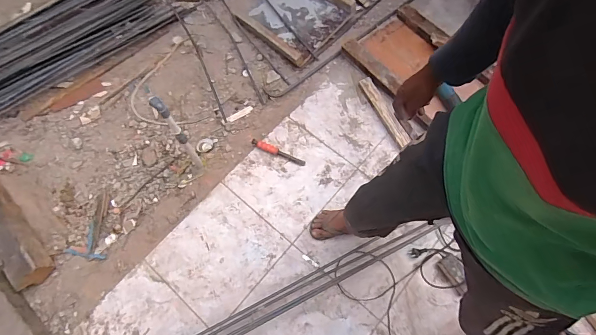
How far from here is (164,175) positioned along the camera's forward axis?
147.4 centimetres

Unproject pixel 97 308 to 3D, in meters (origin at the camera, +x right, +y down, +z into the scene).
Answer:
(-0.712, 0.500, 1.227)

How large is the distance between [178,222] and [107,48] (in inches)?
38.40

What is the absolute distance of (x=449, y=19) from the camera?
1688 millimetres

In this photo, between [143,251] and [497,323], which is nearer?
[497,323]

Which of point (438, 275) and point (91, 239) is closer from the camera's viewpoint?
point (438, 275)

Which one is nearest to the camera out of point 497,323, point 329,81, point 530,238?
point 530,238

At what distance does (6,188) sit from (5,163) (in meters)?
0.16

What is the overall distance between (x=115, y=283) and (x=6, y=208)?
503 millimetres

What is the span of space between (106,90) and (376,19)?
135.6 cm

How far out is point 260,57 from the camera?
169.2 centimetres

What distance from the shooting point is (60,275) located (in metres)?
1.27

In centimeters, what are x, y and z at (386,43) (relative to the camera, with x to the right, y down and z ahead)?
(42.0, -58.4, 163.4)

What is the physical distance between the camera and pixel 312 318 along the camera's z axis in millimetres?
1205

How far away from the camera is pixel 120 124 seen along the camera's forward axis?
1.58 meters

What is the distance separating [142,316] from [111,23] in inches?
54.43

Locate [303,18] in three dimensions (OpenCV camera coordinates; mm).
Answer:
(27, -737, 1710)

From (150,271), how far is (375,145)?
1.00m

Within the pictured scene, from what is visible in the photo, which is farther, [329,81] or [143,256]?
[329,81]

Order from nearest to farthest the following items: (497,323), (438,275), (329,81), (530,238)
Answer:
1. (530,238)
2. (497,323)
3. (438,275)
4. (329,81)

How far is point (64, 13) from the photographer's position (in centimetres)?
166.8

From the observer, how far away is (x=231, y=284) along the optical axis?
1.25 metres

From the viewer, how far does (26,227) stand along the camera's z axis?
4.153ft
